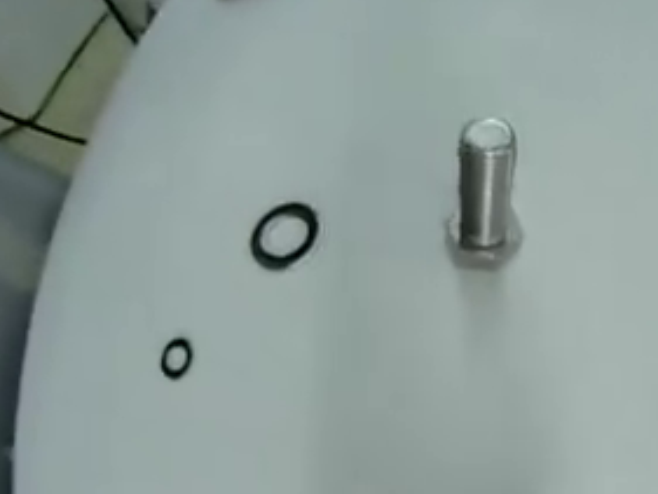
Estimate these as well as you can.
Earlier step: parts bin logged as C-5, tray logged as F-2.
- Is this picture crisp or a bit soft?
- A bit soft and blurry
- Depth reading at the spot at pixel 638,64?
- Relative to the camera, the spot at pixel 638,64 sits at a depth of 25.3 cm.
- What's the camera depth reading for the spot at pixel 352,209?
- The camera sees the spot at pixel 352,209 at a depth of 23.4 cm.
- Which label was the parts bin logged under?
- C-5
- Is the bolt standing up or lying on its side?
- Standing up, on its head
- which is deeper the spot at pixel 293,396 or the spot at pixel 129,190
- Seen from the camera, of the spot at pixel 293,396 and the spot at pixel 129,190 the further one is the spot at pixel 129,190.
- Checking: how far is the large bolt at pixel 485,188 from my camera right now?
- In camera coordinates, the large bolt at pixel 485,188 has a depth of 16.7 cm.
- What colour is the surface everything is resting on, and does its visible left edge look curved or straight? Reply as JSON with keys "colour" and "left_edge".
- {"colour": "white", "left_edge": "curved"}
